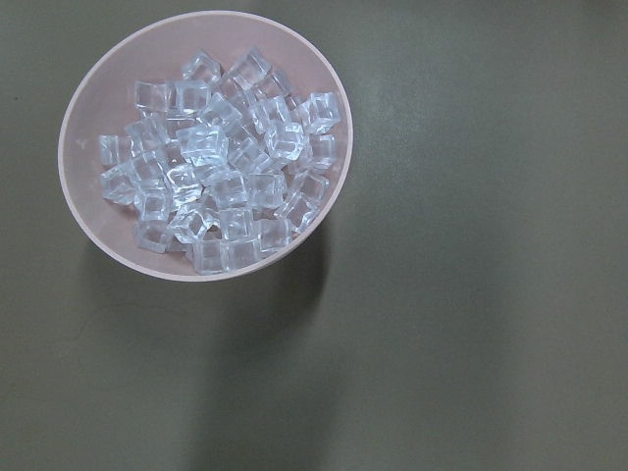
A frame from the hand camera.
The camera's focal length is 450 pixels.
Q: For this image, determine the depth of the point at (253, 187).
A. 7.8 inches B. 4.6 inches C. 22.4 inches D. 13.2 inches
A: D
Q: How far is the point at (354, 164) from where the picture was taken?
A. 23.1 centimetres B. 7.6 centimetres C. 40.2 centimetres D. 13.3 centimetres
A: C
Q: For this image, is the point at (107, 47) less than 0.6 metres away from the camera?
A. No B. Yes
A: B
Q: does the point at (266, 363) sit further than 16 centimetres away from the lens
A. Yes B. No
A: A
